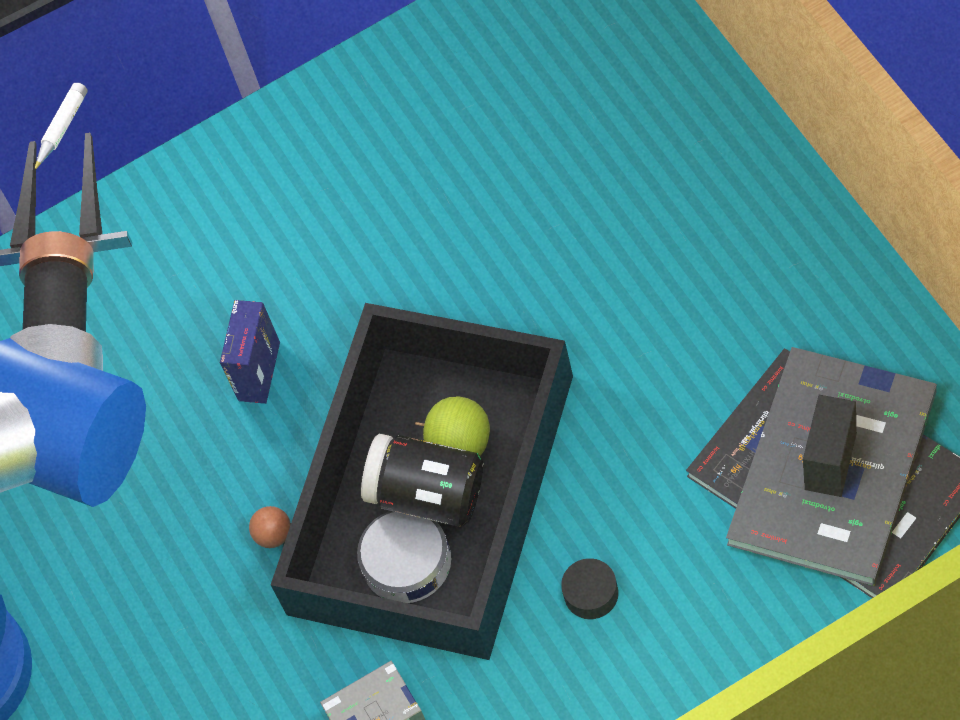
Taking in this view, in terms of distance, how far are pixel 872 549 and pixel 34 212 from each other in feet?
2.661

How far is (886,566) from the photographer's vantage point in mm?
2454

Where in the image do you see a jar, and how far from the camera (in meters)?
(422,479), 2.467 meters

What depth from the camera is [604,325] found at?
2624mm

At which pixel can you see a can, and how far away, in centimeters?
(404, 557), 249.8 centimeters

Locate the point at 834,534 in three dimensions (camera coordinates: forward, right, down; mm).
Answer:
(2456, 324, 159)

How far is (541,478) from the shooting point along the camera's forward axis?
2551 millimetres

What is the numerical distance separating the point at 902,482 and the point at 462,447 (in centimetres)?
40.9

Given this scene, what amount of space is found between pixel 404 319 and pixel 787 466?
39.1 cm

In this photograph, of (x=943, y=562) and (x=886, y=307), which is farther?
(x=886, y=307)

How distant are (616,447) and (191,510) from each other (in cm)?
41.4

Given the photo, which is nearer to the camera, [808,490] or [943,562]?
[943,562]

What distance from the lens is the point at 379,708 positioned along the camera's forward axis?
242.8 cm

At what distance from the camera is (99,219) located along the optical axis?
2.346 m

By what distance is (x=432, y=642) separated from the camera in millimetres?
2480

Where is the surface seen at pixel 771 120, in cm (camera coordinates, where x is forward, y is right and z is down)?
(270.5, 29.3, -24.1)

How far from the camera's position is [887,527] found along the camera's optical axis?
245.2cm

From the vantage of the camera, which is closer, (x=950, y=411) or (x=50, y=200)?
(x=950, y=411)

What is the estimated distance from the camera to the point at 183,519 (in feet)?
8.494
